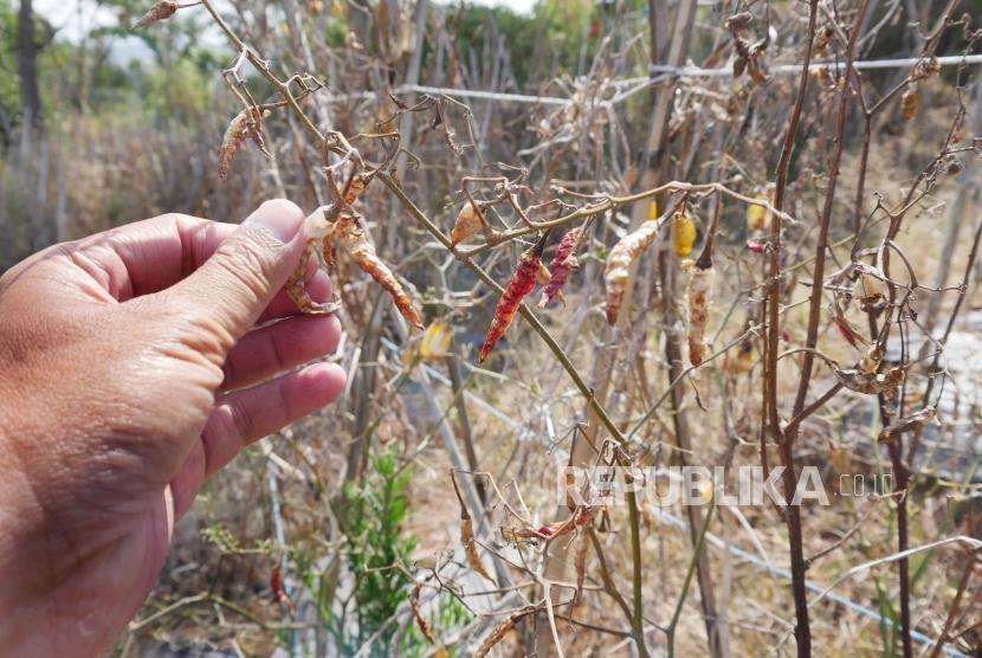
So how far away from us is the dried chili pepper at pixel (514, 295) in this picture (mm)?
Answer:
about 399mm
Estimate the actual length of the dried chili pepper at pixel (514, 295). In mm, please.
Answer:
about 50mm
